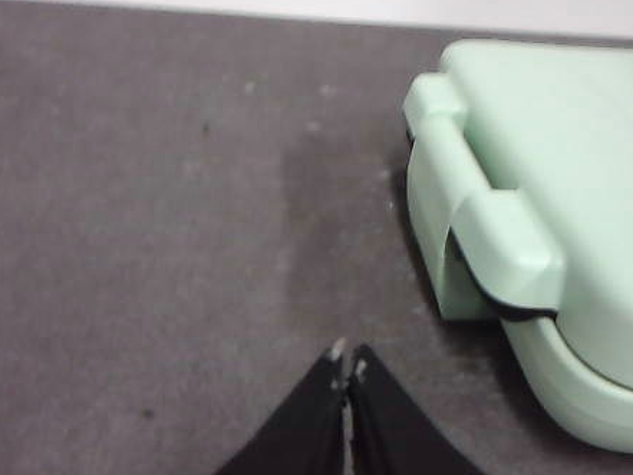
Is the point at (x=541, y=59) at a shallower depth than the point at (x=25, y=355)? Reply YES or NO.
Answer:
NO
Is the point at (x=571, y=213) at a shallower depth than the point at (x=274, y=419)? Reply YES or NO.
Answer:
NO
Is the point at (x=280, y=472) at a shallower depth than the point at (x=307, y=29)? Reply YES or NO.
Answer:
YES
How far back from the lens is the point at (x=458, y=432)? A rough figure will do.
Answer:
~26cm
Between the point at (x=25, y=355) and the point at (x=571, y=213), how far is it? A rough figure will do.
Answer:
~23cm
